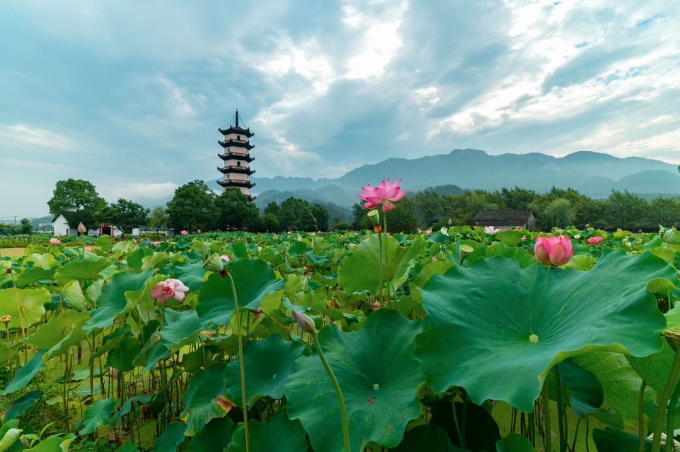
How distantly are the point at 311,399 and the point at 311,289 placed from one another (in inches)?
45.8

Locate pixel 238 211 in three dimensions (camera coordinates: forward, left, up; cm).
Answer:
(3472, 1205, 169)

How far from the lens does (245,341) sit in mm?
945

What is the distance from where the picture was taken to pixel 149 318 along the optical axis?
1.21 metres

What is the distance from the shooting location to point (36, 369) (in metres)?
1.04

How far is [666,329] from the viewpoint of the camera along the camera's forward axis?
450mm

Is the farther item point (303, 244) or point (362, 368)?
point (303, 244)

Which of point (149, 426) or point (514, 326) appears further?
point (149, 426)

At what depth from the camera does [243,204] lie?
116ft

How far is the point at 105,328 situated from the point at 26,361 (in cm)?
34

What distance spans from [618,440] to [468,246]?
565 millimetres

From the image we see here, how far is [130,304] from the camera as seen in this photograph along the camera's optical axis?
1.02 metres

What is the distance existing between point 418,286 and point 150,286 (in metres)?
1.02

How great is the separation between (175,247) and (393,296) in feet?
11.8

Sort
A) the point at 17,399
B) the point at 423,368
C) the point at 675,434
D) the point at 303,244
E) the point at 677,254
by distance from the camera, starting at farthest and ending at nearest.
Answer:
the point at 303,244 > the point at 677,254 > the point at 17,399 > the point at 675,434 > the point at 423,368

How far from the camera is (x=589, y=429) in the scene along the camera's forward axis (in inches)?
39.7

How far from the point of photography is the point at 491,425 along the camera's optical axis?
0.68 metres

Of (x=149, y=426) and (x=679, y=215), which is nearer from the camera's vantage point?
(x=149, y=426)

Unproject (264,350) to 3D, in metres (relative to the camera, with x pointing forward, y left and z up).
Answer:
(0.85, 0.22, -0.37)

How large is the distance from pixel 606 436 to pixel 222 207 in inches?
1417

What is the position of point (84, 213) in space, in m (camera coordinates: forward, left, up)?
(32.84, 28.80, 1.38)

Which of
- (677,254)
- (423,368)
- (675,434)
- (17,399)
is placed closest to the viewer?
(423,368)

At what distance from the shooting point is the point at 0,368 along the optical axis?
1544 mm
